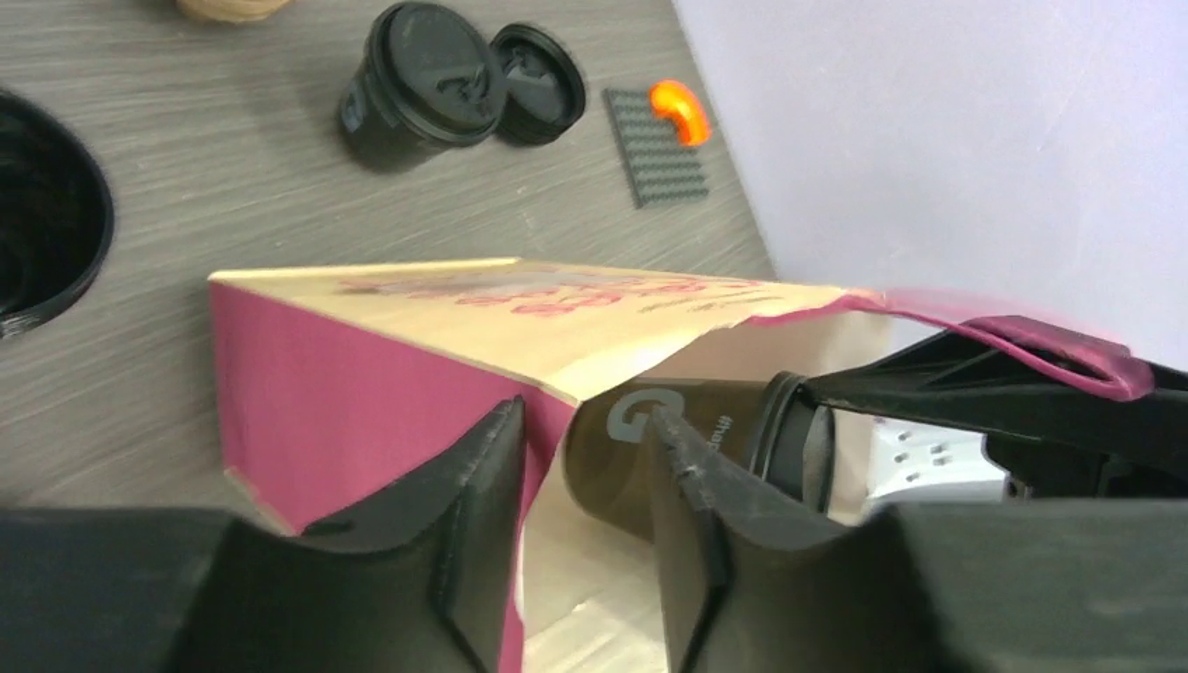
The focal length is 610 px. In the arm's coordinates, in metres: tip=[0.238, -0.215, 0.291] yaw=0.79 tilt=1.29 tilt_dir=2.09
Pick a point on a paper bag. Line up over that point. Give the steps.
Paper bag: at (373, 354)
Where the gripper would land: (261, 483)
Error right in the picture ≈ -0.026 m (measured in the arm's xy plane; from this camera angle, the point appears right of the landing spot)
Error up in the picture ≈ 0.025 m
Picture right, in the arm's axes = (cos(yaw), sin(yaw)) = (cos(0.79), sin(0.79)) = (0.704, 0.710)
Picture up, in the arm's axes = (-sin(yaw), cos(yaw)) = (-0.710, 0.704)
Move = error right · picture right + error up · picture up = -0.026 · (0.704, 0.710) + 0.025 · (-0.710, 0.704) = (-0.036, -0.001) m
New position = tip + move = (0.238, -0.215) + (-0.036, -0.001) = (0.202, -0.216) m
Distance to move = √((-0.036)² + (-0.001)²) = 0.036 m
Already lined up (within 0.02 m)? 0.036 ≥ 0.02, so no
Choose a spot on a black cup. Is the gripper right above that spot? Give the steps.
Black cup: at (422, 101)
Where the gripper would land: (261, 483)
Error right in the picture ≈ 0.023 m
Error up in the picture ≈ 0.207 m
Picture right, in the arm's axes = (cos(yaw), sin(yaw)) = (cos(0.79), sin(0.79)) = (0.704, 0.710)
Picture up, in the arm's axes = (-sin(yaw), cos(yaw)) = (-0.710, 0.704)
Move = error right · picture right + error up · picture up = 0.023 · (0.704, 0.710) + 0.207 · (-0.710, 0.704) = (-0.131, 0.162) m
New position = tip + move = (0.238, -0.215) + (-0.131, 0.162) = (0.107, -0.053) m
Distance to move = √((-0.131)² + 0.162²) = 0.208 m
Lined up (within 0.02 m)? 0.208 ≥ 0.02, so no
